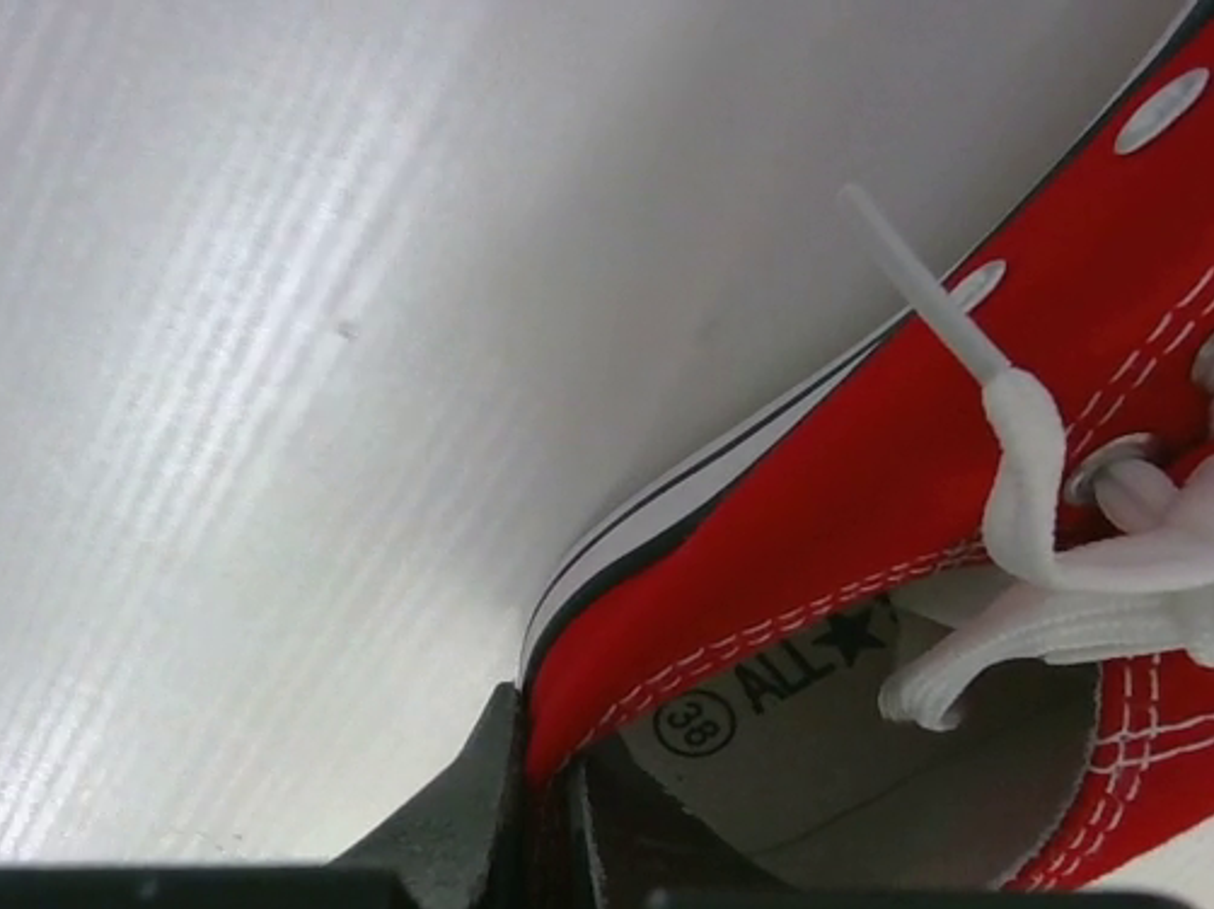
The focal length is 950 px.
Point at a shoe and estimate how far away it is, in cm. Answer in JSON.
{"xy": [1130, 446], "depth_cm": 11.1}
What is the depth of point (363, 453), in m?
0.148
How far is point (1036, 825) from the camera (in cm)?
13.2
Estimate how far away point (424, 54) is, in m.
0.122
